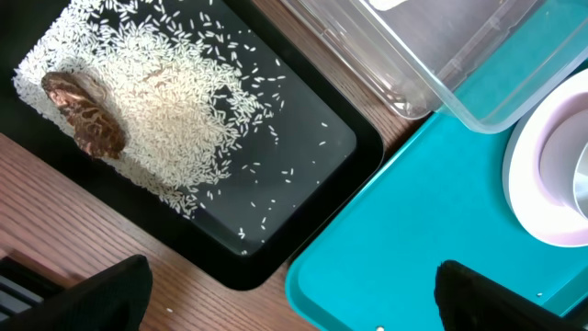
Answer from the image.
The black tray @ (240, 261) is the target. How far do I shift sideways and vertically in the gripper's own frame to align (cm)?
5.3 centimetres to the left; 14.2 centimetres down

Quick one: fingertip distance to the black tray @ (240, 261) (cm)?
approx. 21.5 centimetres

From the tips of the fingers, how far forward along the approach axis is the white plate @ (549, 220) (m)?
approx. 0.191 metres

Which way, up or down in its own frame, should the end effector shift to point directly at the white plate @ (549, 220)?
down

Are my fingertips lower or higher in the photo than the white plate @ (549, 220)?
lower

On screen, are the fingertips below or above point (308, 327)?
above

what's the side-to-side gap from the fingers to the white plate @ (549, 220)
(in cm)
27.6 centimetres to the right

